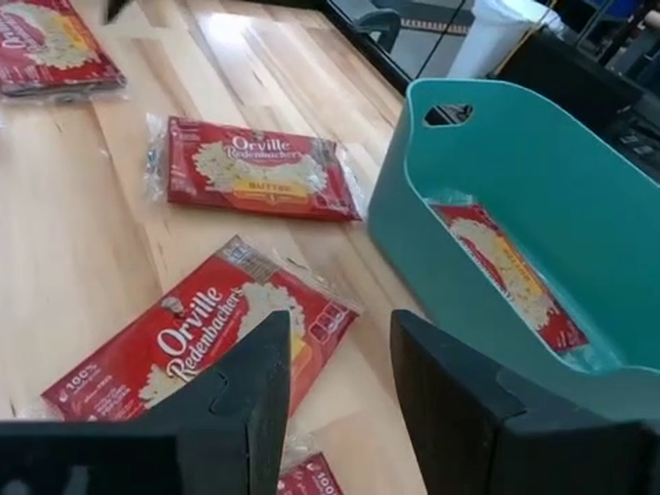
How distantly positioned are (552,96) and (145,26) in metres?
2.238

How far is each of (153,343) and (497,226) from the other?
331mm

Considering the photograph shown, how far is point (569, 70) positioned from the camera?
2159mm

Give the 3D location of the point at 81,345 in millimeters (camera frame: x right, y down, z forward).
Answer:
(-139, 55, 241)

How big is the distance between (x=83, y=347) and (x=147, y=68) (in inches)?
12.53

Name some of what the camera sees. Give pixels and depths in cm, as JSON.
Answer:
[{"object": "basket", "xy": [554, 234], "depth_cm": 41.2}]

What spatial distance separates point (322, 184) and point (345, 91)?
0.722 feet

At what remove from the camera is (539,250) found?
0.422m

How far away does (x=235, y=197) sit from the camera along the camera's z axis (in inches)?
13.63

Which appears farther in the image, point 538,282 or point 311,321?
point 538,282

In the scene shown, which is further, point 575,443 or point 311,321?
point 311,321

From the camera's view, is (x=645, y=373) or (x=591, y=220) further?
(x=591, y=220)

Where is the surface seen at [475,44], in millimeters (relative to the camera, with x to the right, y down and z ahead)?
(811, -1140, 2547)

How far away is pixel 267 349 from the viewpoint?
0.264 ft

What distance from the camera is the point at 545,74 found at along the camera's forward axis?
7.297 feet

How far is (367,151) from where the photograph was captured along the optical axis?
1.579 feet

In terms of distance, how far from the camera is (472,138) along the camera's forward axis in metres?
0.424

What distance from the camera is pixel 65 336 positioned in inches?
9.47
